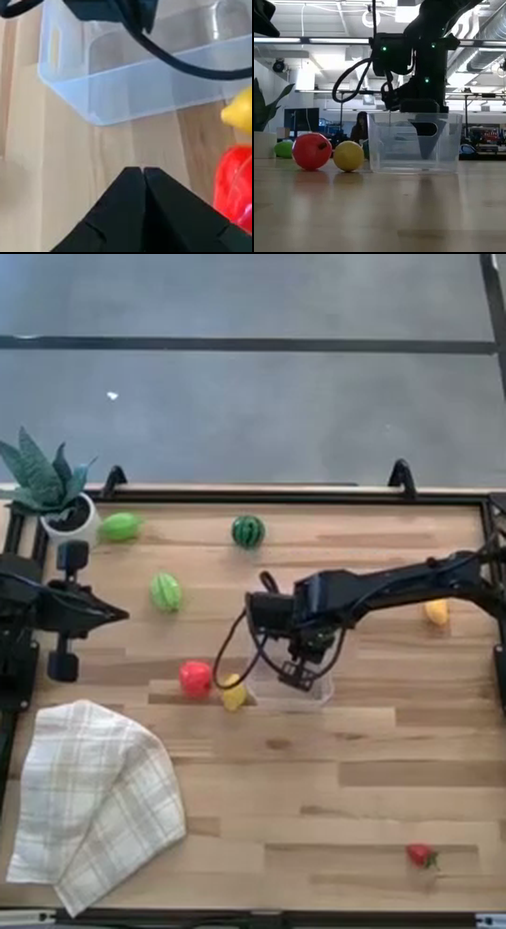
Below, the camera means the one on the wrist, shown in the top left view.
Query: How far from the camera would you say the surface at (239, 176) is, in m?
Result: 0.302m
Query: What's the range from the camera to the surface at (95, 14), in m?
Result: 0.311m
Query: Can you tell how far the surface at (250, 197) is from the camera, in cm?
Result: 29.4cm
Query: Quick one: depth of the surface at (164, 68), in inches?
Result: 13.6in
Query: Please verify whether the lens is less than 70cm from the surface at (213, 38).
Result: Yes
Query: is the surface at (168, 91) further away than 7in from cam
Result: Yes
